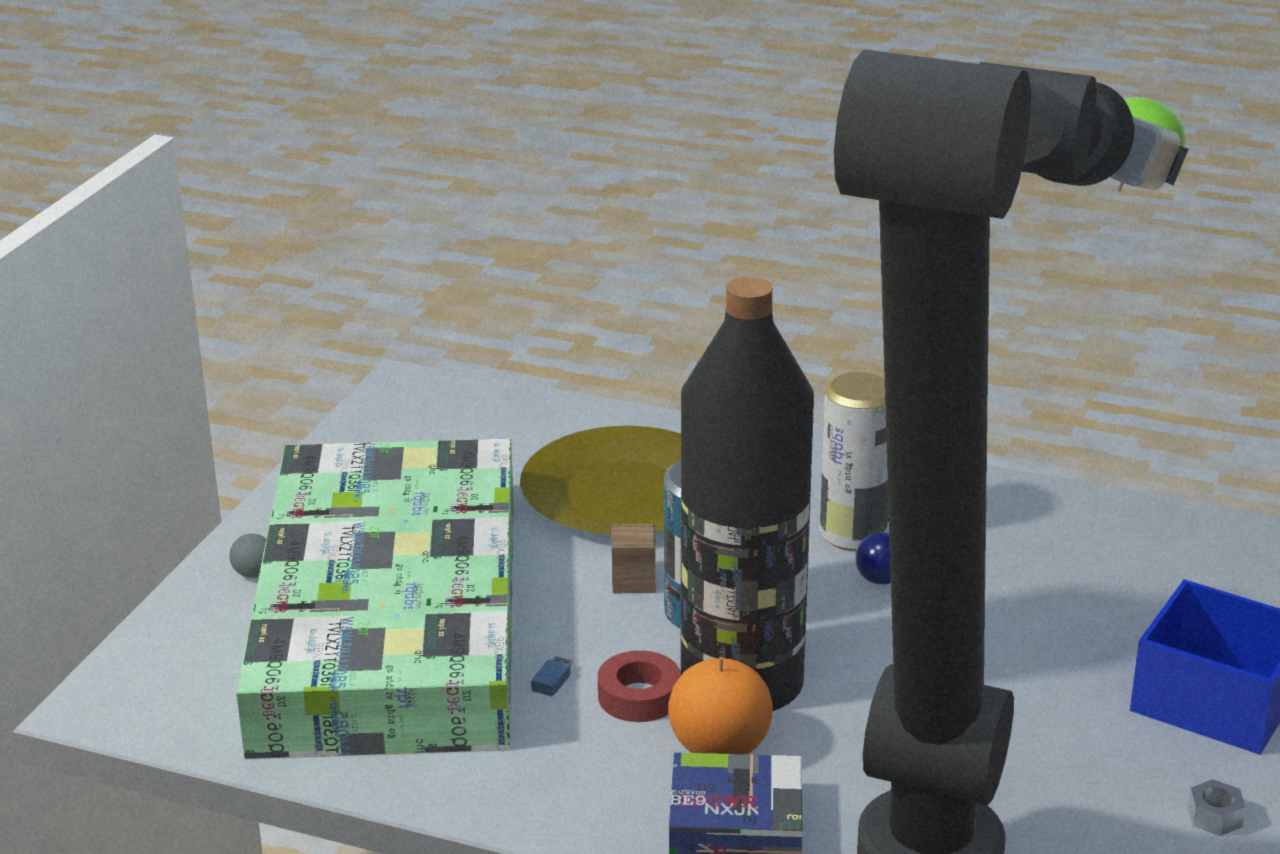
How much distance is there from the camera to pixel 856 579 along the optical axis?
166.3 centimetres

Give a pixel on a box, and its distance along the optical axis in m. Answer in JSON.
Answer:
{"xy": [735, 804], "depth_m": 1.393}

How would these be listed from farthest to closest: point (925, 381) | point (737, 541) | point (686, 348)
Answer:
point (686, 348) → point (737, 541) → point (925, 381)

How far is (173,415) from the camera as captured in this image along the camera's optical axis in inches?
80.30

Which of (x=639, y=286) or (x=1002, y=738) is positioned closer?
(x=1002, y=738)

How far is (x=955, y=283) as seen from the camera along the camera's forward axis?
1.05m

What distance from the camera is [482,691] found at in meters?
1.46

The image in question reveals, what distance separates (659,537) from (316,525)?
0.27 meters

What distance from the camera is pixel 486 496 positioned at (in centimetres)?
166.4

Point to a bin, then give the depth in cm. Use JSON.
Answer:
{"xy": [1207, 683], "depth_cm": 147.3}

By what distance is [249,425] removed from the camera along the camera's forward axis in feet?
11.14

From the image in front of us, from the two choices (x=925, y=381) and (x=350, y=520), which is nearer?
(x=925, y=381)

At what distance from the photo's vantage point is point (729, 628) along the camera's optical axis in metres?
1.48

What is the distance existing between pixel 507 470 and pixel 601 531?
0.09 meters

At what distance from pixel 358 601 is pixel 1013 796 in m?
0.47

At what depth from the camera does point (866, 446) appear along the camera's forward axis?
1646mm

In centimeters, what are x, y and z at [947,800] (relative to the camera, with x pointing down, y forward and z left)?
(22.6, 131.8, -18.6)

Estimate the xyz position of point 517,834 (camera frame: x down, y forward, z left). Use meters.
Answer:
(0.264, 1.412, 0.079)

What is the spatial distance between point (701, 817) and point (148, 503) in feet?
2.72
